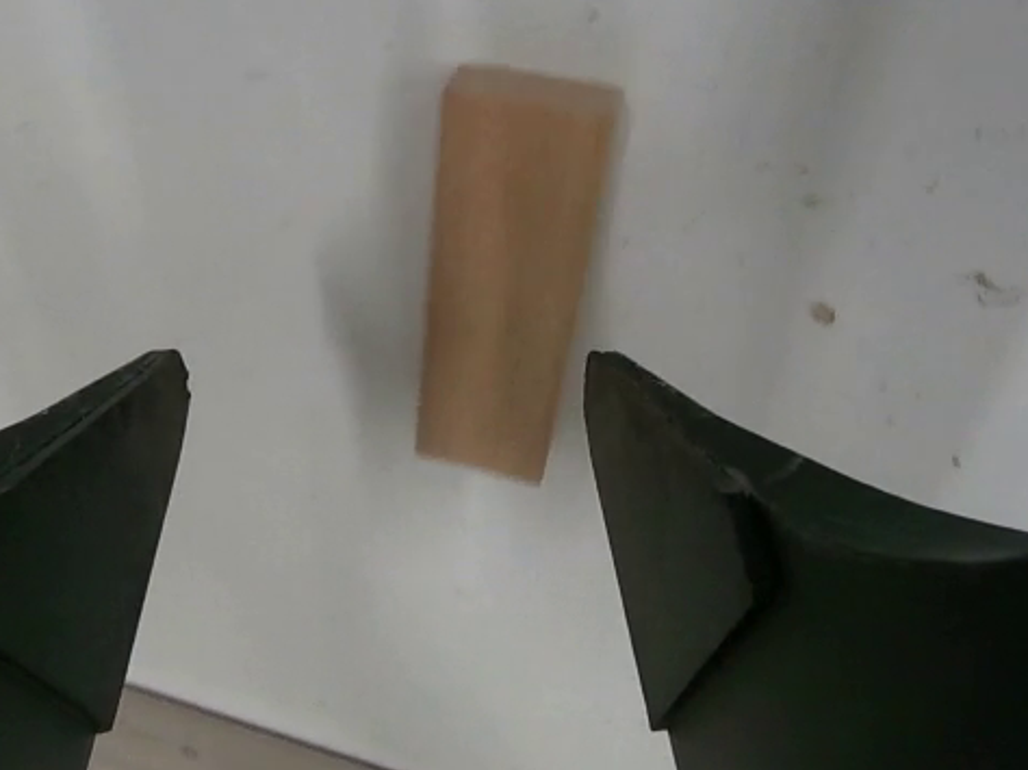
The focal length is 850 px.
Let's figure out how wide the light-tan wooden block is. approx. 0.031 m
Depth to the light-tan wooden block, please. approx. 0.169 m
